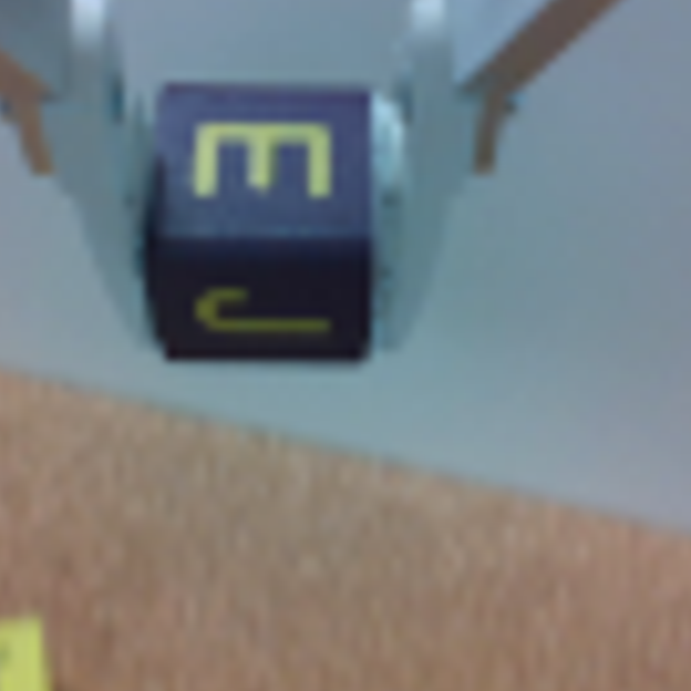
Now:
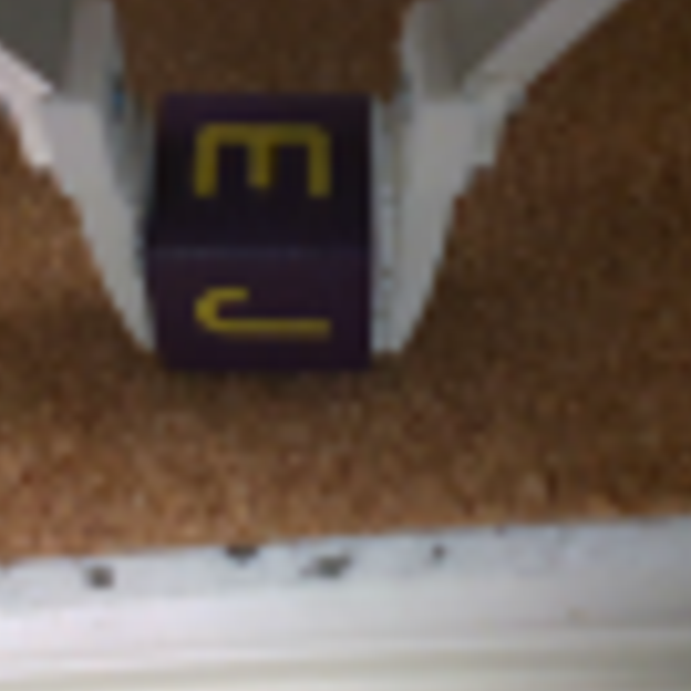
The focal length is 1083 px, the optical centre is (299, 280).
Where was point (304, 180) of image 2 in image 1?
moved
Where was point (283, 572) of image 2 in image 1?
out of view
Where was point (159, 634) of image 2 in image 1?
out of view
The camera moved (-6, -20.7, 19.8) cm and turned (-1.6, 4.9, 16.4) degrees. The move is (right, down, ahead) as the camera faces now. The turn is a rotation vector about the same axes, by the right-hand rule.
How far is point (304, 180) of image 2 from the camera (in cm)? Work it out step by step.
Same point in image 1: it moved, so can't triangulate
Estimated depth ≈ 18.3 cm
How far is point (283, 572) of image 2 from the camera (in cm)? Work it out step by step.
Same point in image 1: out of view, so can't triangulate
Estimated depth ≈ 16.4 cm
